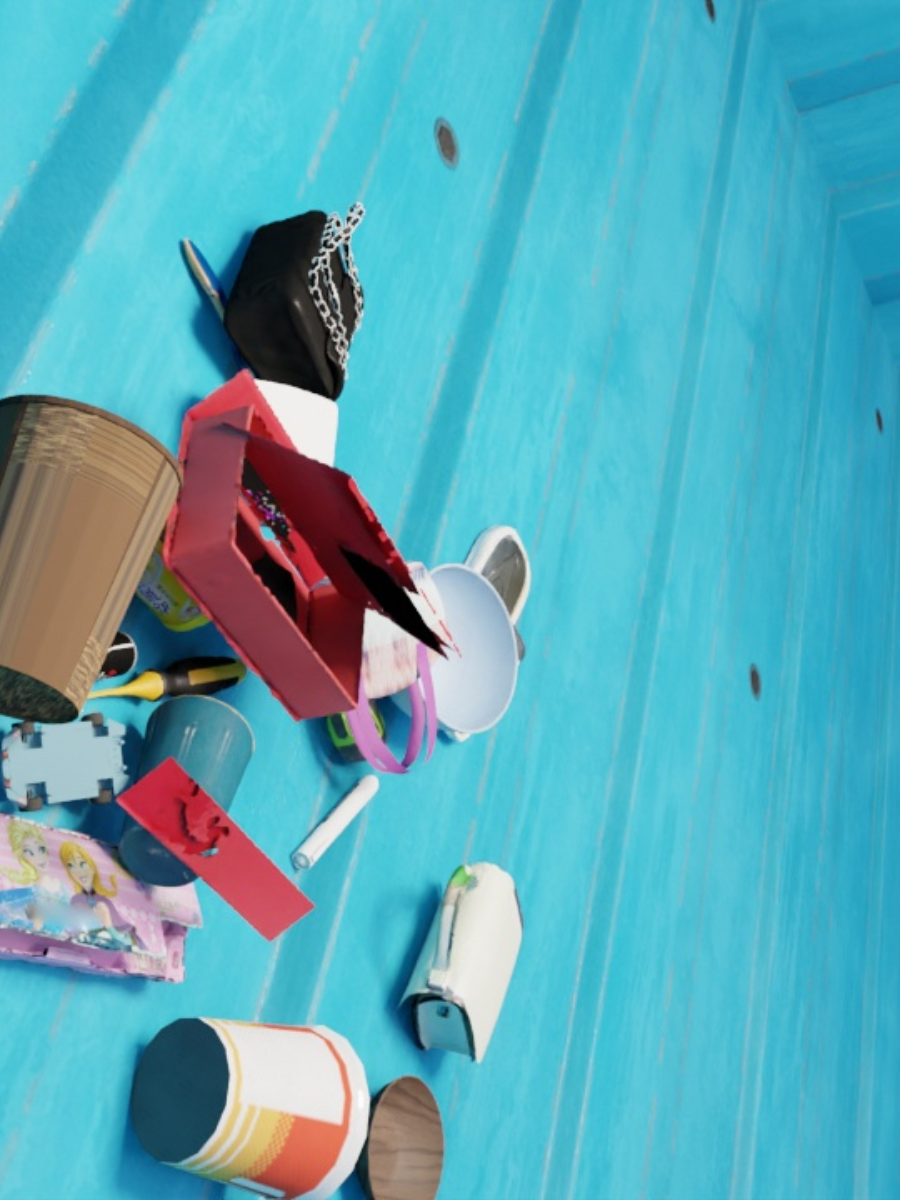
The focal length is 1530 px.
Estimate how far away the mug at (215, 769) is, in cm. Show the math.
Edge pixels: (217, 698), (138, 880)
True span across the view ≈ 13.4 cm
Span in the image = √((217 - 138)² + (880 - 698)²) = 198 px
Depth = focal length × true span / span in the image = 1530 × 13.4 / 198 = 103.5 cm
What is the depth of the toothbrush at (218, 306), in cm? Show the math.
Edge pixels: (182, 238), (248, 364)
True span across the view ≈ 11.4 cm
Span in the image = √((248 - 182)² + (364 - 238)²) = 142 px
Depth = focal length × true span / span in the image = 1530 × 11.4 / 142 = 122.8 cm
